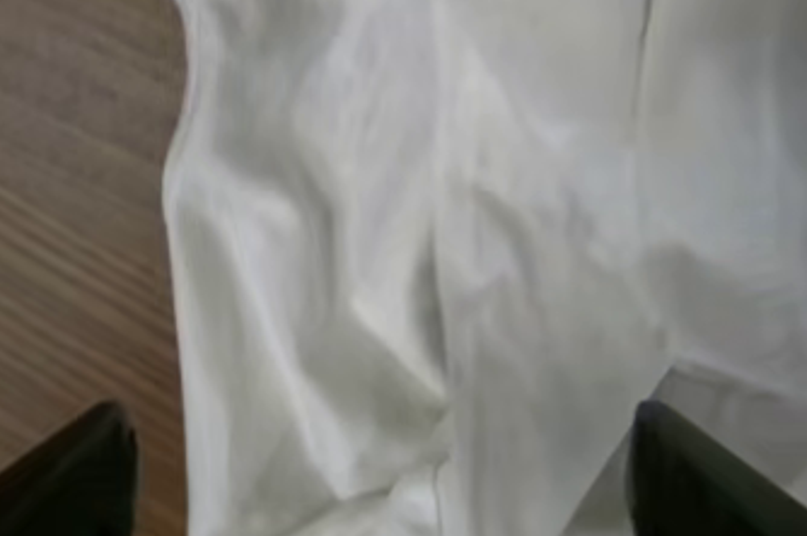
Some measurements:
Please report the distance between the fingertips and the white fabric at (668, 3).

Looks like 99 mm.

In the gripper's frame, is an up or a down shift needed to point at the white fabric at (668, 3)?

The gripper should go up.

